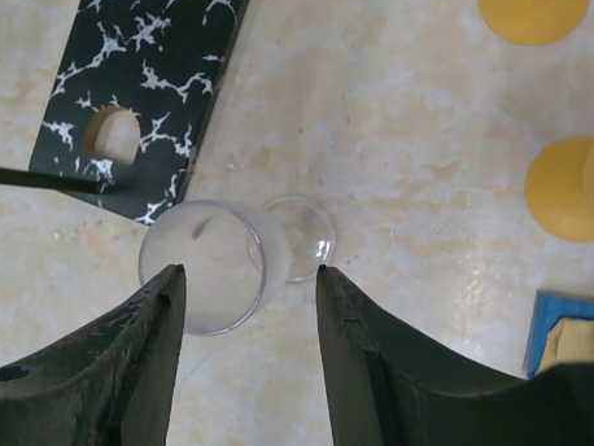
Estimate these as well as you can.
Q: What depth does the camera see the spot at pixel (509, 21) at?
(a) 37.8 centimetres
(b) 19.2 centimetres
A: a
Q: Between the spot at pixel (577, 175) and the spot at pixel (509, 21), how far is it?
(a) 42.0 centimetres
(b) 12.3 centimetres
(c) 77.4 centimetres
(d) 22.8 centimetres
A: b
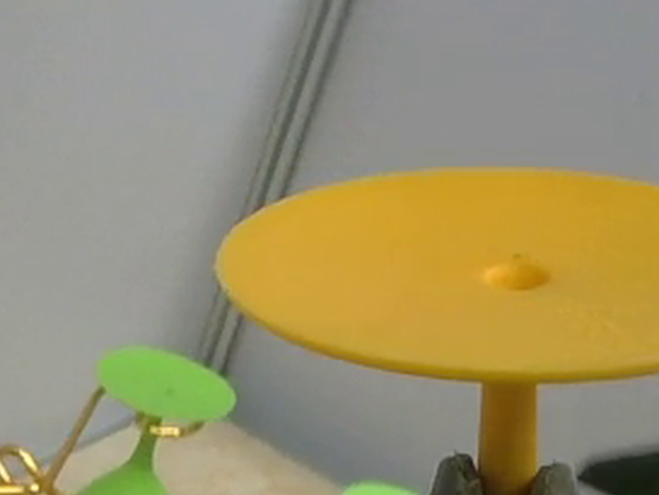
Q: What depth does the camera see the spot at pixel (353, 402) at?
(a) 203.8 centimetres
(b) 104.6 centimetres
A: b
Q: Between the spot at pixel (553, 105) and the spot at pixel (187, 254), how far is it?
(a) 23.7 centimetres
(b) 39.2 centimetres
A: b
